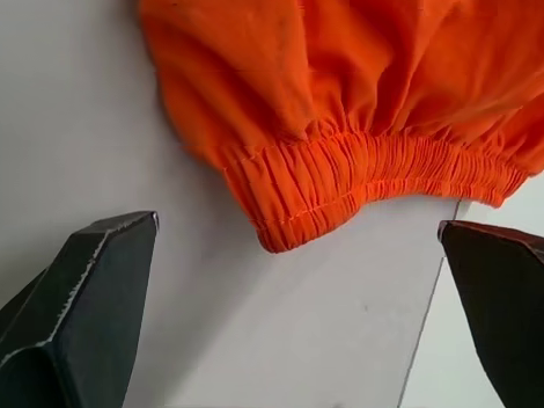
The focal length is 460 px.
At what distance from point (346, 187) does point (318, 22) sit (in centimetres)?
4.4

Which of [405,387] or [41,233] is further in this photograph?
[405,387]

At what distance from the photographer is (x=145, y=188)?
0.11 m

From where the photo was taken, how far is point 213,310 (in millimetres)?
133

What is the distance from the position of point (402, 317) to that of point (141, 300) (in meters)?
0.18

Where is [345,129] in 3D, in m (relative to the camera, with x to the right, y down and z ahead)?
(0.020, -0.020, 0.124)

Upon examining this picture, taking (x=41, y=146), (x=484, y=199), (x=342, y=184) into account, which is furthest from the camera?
(x=484, y=199)

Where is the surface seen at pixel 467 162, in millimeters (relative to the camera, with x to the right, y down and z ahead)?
(79, -17, 184)

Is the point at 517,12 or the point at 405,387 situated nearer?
the point at 517,12

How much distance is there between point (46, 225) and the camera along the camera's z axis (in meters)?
0.10

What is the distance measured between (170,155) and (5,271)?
0.04 meters

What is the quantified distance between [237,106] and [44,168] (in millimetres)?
42

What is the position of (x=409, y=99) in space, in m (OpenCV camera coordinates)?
(0.039, -0.030, 0.131)

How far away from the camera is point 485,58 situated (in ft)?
0.41

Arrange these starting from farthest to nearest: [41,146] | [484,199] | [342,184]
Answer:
[484,199] > [342,184] > [41,146]

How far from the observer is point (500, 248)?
0.08 m

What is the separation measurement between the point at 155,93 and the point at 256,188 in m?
0.03

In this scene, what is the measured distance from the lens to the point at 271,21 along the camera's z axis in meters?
0.09

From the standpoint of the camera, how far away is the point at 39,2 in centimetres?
8.5

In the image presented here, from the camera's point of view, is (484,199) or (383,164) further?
(484,199)

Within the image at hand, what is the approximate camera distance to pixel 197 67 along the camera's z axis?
0.309 feet

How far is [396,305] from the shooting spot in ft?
0.75
